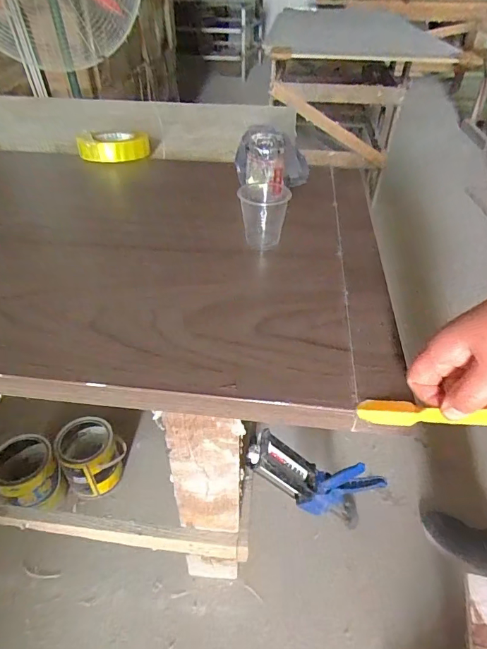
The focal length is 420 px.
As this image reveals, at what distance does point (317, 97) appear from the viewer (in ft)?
6.979

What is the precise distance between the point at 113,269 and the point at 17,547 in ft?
2.836

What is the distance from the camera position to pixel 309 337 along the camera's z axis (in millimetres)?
408

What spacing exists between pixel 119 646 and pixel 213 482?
1.602 feet

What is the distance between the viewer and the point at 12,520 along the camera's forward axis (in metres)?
0.821

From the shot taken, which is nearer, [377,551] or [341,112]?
[377,551]

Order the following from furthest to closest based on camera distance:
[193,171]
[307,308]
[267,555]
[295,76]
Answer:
[295,76] → [267,555] → [193,171] → [307,308]

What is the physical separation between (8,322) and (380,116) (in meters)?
2.573

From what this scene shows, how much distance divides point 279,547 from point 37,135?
1188 millimetres

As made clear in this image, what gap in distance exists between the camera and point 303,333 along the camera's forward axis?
41.3 centimetres

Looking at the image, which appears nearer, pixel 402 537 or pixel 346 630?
pixel 346 630

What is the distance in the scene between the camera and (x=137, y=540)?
824 mm

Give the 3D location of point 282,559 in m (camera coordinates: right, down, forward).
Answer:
(0.093, 0.562, 0.994)

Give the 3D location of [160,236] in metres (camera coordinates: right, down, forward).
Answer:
(-0.108, -0.115, 0.544)

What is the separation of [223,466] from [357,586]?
563mm

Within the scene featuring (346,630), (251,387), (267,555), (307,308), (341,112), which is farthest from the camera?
(341,112)

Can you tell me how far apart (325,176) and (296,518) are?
83.7cm

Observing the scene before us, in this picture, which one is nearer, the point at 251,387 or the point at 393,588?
the point at 251,387

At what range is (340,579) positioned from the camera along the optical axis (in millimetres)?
966

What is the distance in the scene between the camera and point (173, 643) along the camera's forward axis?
0.872 m

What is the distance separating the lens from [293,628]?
2.925ft

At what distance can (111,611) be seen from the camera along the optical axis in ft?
2.973

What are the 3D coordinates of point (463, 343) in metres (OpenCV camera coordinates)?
(0.159, 0.014, 0.302)
